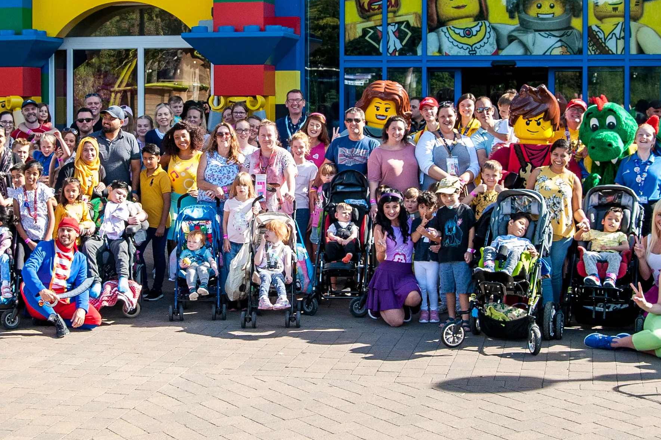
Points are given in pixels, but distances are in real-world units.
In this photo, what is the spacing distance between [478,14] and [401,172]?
5259 millimetres

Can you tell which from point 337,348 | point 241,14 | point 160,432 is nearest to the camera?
point 160,432

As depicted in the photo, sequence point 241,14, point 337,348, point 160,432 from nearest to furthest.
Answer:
point 160,432
point 337,348
point 241,14

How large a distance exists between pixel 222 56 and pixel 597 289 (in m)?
7.09

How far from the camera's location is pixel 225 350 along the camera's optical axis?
30.5 feet

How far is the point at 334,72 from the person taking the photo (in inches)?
624

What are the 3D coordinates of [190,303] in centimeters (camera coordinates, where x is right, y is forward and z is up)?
(-140, 1151, -83)

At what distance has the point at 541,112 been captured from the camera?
11.1 metres

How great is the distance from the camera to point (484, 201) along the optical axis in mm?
10433

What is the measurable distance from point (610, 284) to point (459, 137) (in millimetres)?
2193

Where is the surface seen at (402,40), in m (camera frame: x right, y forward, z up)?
(0.97, 15.68, 2.42)

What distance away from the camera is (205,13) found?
16.3 metres

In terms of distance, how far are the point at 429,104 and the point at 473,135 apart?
0.57 meters

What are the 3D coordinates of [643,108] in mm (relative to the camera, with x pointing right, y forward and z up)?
(3967, 15059, 1431)

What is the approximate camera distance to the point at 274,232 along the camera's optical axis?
10.4 meters

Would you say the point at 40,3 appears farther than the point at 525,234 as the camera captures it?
Yes

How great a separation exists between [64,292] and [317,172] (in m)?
2.77

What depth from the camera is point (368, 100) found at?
40.2 feet

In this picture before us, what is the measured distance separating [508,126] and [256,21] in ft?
16.0

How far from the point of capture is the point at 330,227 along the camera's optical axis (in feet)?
35.7

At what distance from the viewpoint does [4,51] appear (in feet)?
53.1

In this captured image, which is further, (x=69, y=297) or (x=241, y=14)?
(x=241, y=14)

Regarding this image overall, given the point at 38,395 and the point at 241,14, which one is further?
the point at 241,14
